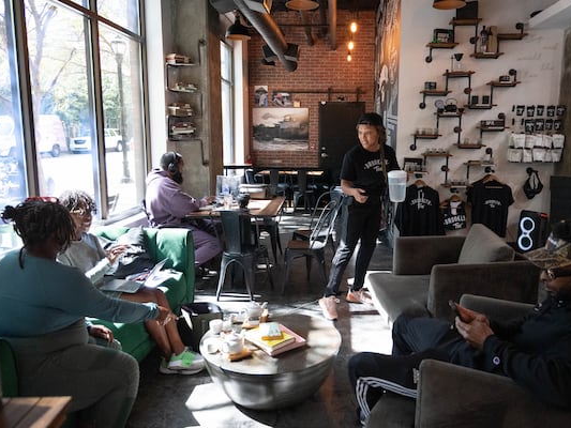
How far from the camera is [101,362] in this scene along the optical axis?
2.17 metres

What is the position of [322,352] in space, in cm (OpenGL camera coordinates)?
(19, -71, -254)

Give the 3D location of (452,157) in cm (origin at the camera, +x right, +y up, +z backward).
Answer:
(203, 68, -601)

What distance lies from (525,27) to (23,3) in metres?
5.12

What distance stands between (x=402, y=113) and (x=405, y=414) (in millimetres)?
4663

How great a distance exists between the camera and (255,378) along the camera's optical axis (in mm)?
2366

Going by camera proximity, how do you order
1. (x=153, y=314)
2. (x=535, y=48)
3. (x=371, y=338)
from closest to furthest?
1. (x=153, y=314)
2. (x=371, y=338)
3. (x=535, y=48)

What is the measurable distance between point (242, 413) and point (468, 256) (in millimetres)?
1835

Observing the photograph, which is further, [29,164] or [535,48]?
[535,48]

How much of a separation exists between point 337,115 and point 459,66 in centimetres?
508

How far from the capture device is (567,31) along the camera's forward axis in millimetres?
5663

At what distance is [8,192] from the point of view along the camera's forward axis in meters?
3.59

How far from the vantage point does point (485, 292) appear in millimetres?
2981

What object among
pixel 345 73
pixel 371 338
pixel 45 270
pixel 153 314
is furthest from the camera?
pixel 345 73

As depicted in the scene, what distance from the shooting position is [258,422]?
8.41 ft

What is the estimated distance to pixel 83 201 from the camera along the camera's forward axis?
2927 millimetres

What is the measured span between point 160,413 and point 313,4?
4651 mm

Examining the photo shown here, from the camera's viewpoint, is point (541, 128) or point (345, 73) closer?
point (541, 128)

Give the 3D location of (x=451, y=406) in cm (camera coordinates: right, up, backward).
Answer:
(55, -64, -165)

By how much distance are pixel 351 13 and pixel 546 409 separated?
10.2m

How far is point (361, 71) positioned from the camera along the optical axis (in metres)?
10.7

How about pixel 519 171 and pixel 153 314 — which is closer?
pixel 153 314

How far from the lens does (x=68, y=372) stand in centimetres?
209
